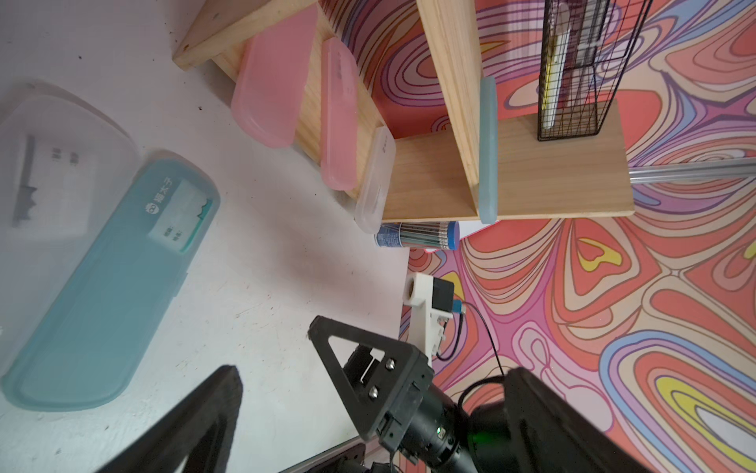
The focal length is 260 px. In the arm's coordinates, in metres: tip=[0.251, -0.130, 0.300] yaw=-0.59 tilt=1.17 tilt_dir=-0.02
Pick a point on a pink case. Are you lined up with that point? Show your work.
Pink case: at (266, 102)
Spot straight below the gripper: (86, 306)
Error right in the image ≈ 0.112 m
Error up in the image ≈ 0.196 m
Image right, in the arm's axes = (cos(yaw), sin(yaw)) = (cos(-0.59), sin(-0.59)) = (0.831, -0.556)
Image up, in the arm's axes = (-sin(yaw), cos(yaw)) = (0.556, 0.831)
Move = error right × image right + error up × image up = 0.112 × (0.831, -0.556) + 0.196 × (0.556, 0.831) = (0.202, 0.101) m
New position = tip + move = (0.251, -0.130) + (0.202, 0.101) = (0.453, -0.029) m
Length of the move = √(0.202² + 0.101²) = 0.226 m
Lined up (within 0.02 m)? 0.226 ≥ 0.02, so no
